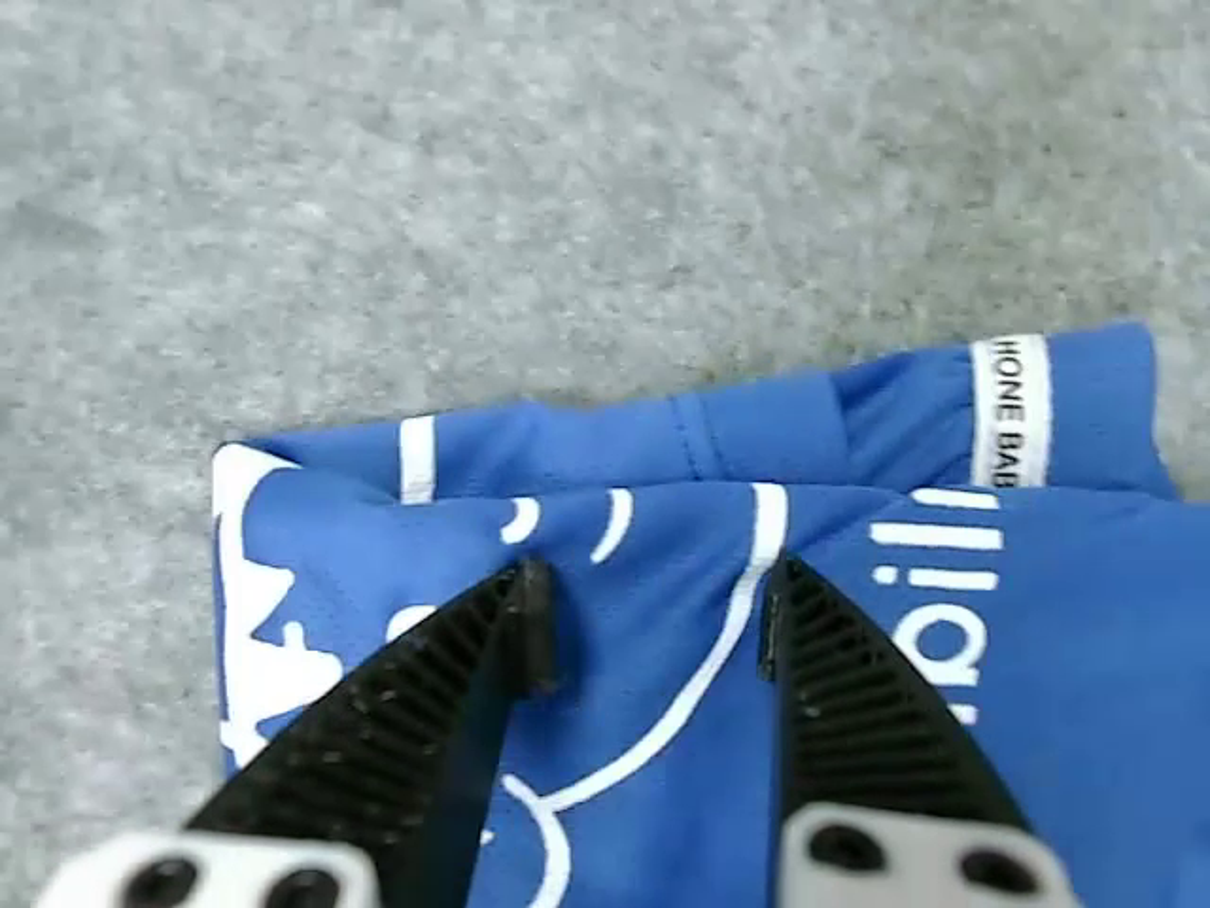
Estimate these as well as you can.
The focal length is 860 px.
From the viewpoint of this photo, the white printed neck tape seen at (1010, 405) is 133 mm away.
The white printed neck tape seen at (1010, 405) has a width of 12 mm.
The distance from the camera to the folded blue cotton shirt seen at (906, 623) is 128 mm.
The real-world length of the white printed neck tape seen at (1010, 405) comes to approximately 23 mm.
